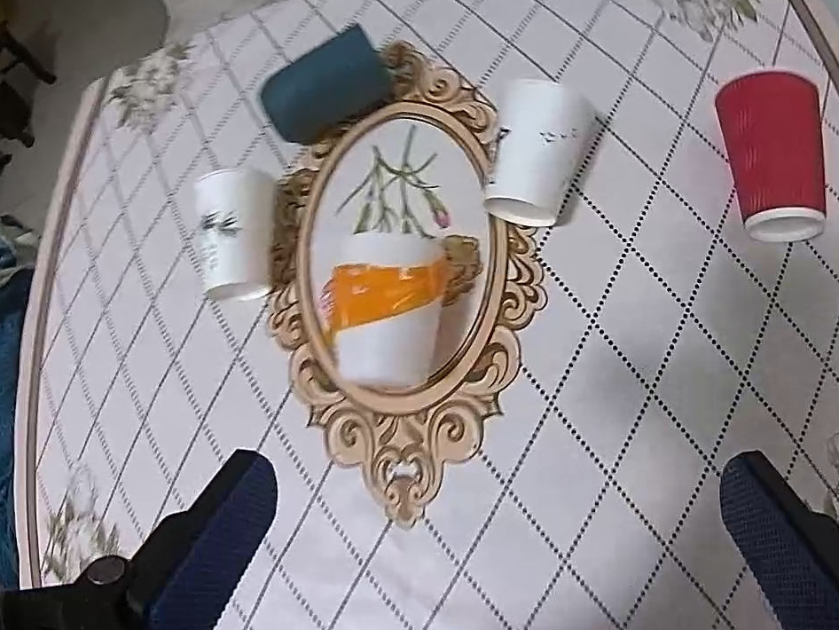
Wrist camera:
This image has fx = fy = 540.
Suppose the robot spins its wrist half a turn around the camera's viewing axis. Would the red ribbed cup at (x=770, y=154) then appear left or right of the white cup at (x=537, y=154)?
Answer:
Left
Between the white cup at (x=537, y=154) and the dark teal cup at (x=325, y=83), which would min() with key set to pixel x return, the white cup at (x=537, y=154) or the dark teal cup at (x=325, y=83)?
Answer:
The dark teal cup
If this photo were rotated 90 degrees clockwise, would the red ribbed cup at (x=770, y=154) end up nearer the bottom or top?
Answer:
Bottom
